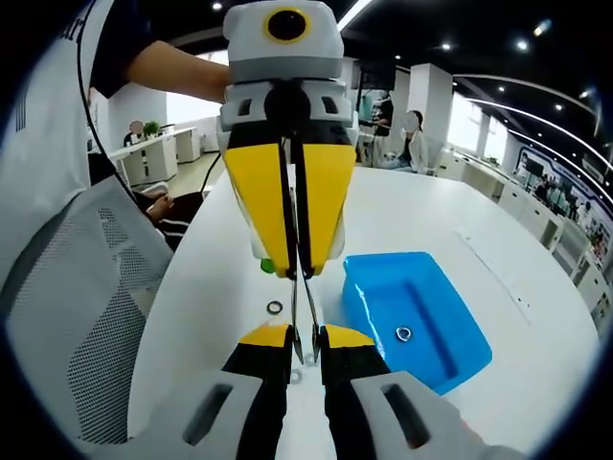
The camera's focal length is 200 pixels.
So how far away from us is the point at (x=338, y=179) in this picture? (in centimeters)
~7.8cm
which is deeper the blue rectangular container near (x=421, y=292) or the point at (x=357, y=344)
the blue rectangular container near (x=421, y=292)
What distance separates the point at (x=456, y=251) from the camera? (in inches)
~12.9in
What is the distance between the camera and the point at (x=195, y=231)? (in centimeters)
~32.5cm
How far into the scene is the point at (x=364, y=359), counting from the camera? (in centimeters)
~7.1cm
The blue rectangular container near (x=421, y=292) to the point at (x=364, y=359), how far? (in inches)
~8.1in
